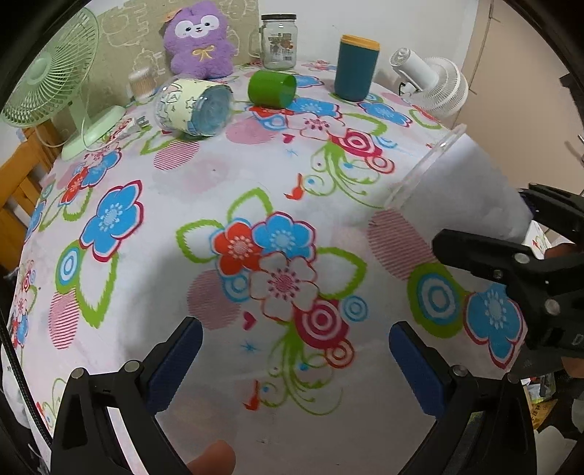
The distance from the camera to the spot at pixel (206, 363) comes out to 10.9 cm.
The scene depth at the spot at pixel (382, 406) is 9.8 cm.
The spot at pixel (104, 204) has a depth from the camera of 16.6 cm.
